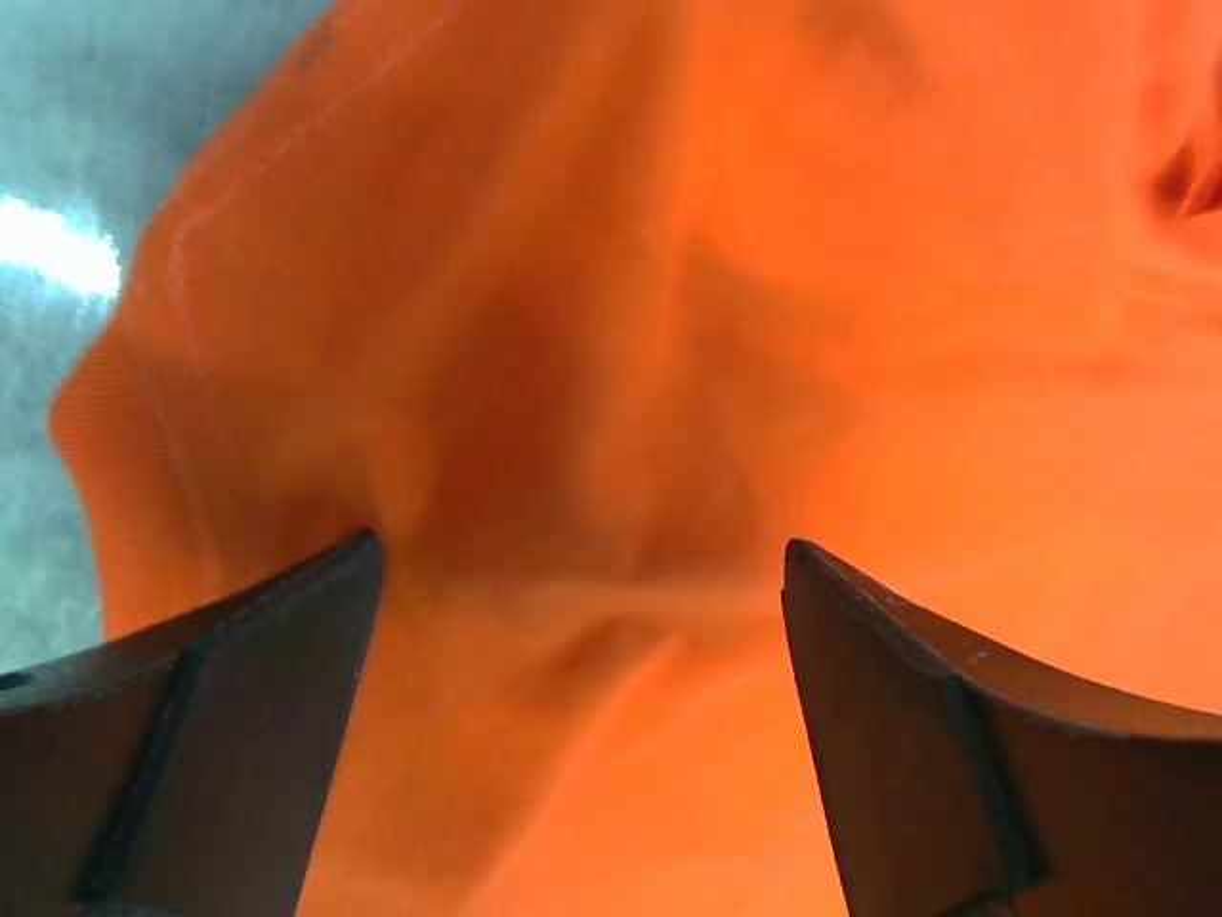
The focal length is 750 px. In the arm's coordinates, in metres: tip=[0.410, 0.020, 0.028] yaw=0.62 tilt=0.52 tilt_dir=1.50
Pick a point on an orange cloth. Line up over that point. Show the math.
Orange cloth: at (592, 297)
Where the gripper would land: (561, 521)
Offset right in the picture ≈ 0.007 m
Offset up in the picture ≈ 0.048 m
Picture right, in the arm's axes = (cos(yaw), sin(yaw)) = (cos(0.62), sin(0.62)) = (0.814, 0.581)
Picture up, in the arm's axes = (-sin(yaw), cos(yaw)) = (-0.581, 0.814)
Move = offset right · picture right + offset up · picture up = 0.007 · (0.814, 0.581) + 0.048 · (-0.581, 0.814) = (-0.022, 0.043) m
New position = tip + move = (0.410, 0.020) + (-0.022, 0.043) = (0.388, 0.063) m
Distance to move = √((-0.022)² + 0.043²) = 0.048 m
Lined up already (within 0.02 m)? 0.048 ≥ 0.02, so no
